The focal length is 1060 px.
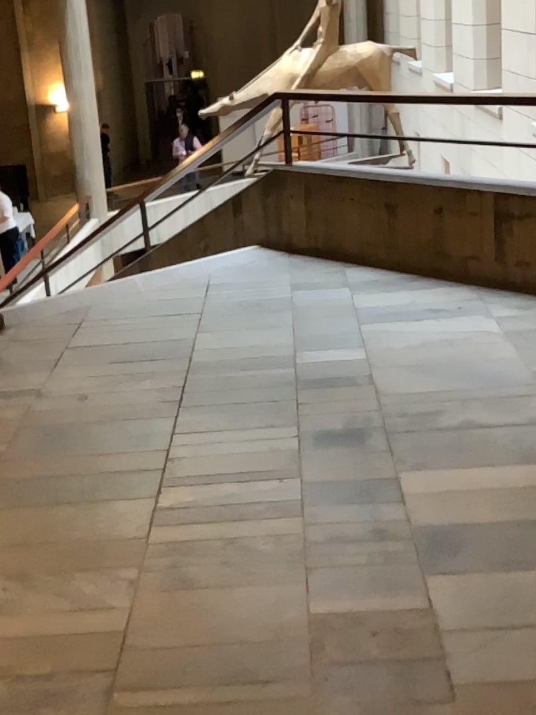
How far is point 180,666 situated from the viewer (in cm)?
247

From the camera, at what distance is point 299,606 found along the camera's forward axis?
2675 millimetres

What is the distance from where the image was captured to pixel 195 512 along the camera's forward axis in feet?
10.4

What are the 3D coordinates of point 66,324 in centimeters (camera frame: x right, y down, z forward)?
(-95, -16, 495)

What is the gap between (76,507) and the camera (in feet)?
10.6

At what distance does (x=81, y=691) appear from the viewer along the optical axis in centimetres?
241

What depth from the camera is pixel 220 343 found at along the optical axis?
4.55 m

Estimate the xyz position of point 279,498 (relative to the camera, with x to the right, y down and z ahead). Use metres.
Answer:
(0.03, 0.42, 3.22)

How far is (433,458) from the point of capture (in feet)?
11.2

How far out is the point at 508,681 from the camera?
2.36m

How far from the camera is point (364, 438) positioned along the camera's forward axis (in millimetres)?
3585

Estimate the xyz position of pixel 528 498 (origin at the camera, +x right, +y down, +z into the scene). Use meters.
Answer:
(0.75, 0.40, 3.13)
